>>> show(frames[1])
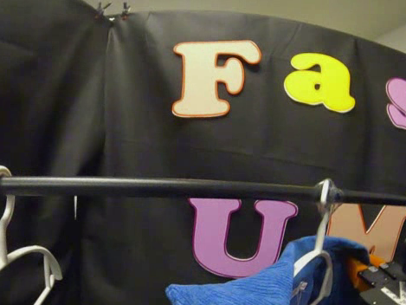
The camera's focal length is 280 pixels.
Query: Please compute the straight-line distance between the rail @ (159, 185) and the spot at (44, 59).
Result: Roughly 64.2 centimetres.
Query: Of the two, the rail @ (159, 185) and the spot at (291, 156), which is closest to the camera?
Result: The rail @ (159, 185) is closest.
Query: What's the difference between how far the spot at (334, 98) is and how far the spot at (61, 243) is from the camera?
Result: Estimated 13.1 centimetres.
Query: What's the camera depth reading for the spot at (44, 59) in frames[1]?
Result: It's about 62.0 centimetres away.
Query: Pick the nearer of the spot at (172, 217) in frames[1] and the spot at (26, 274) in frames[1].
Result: It's the spot at (26, 274) in frames[1].
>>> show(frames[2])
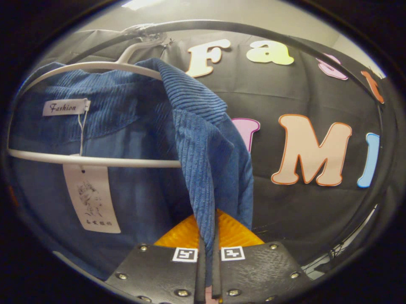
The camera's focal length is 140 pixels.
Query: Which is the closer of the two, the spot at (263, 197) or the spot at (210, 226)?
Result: Closer: the spot at (210, 226)
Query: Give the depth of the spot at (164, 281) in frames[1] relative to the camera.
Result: 75.6 centimetres, roughly.
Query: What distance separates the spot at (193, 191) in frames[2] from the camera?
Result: The depth is 8.9 centimetres.
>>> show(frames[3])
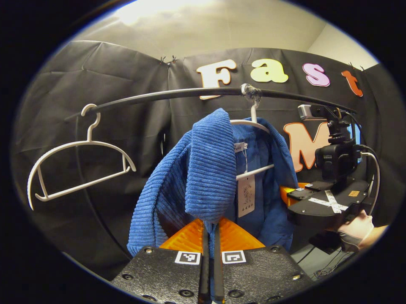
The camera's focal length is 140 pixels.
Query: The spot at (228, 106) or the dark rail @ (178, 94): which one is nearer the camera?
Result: The dark rail @ (178, 94), by the look of it.
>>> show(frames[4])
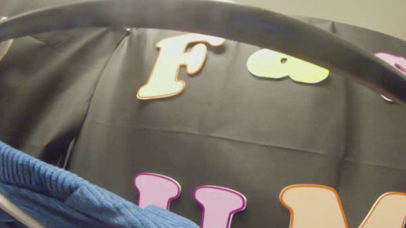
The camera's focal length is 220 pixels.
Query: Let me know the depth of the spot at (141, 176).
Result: Approximately 51.0 centimetres.
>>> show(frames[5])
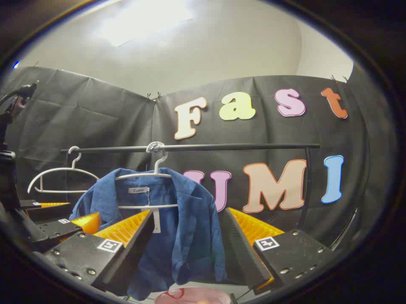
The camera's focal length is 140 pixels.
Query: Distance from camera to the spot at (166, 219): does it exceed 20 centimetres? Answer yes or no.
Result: Yes.
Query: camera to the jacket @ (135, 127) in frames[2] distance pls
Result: Maybe 10.3 centimetres.
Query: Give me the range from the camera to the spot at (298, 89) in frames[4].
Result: The depth is 53.2 centimetres.
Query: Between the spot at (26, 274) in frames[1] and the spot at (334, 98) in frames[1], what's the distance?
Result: Best guess: 103.1 centimetres.
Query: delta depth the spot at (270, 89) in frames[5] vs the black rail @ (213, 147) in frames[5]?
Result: I'd say 43.2 centimetres.
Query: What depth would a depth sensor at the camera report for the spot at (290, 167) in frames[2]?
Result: 42.3 centimetres.
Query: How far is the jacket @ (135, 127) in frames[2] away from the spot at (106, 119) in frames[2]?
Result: That's roughly 2.7 centimetres.
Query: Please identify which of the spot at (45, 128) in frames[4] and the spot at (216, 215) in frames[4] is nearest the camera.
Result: I'd say the spot at (216, 215) in frames[4].
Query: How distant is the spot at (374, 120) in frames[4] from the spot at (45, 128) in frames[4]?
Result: Estimated: 93.2 centimetres.
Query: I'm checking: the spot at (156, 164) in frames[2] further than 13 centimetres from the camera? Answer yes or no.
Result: No.
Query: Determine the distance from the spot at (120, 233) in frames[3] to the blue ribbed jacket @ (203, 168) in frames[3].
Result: Close to 68.5 centimetres.
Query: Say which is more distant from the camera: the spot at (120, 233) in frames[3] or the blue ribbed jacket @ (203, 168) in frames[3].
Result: The spot at (120, 233) in frames[3] is the farther one.
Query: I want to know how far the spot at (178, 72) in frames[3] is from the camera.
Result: 83.6 centimetres or so.
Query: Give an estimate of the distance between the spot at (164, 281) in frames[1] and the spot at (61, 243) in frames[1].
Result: Somewhere around 34.3 centimetres.
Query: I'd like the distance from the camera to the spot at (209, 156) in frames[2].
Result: Approximately 10.5 centimetres.
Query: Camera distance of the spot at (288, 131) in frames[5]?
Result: I'd say 65.1 centimetres.
